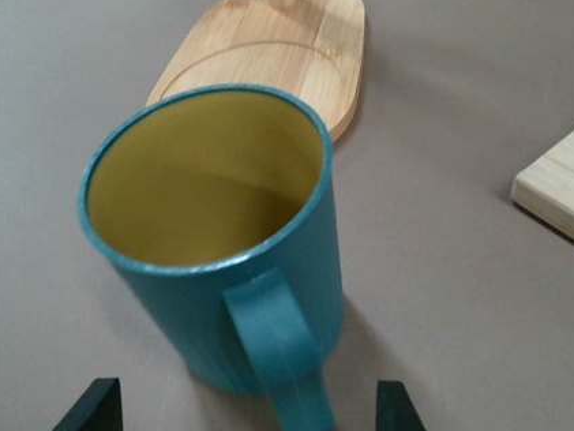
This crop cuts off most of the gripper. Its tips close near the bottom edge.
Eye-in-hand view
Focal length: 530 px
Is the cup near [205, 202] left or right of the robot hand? left
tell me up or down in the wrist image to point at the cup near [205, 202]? up
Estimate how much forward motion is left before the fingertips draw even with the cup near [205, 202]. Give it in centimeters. 6.6
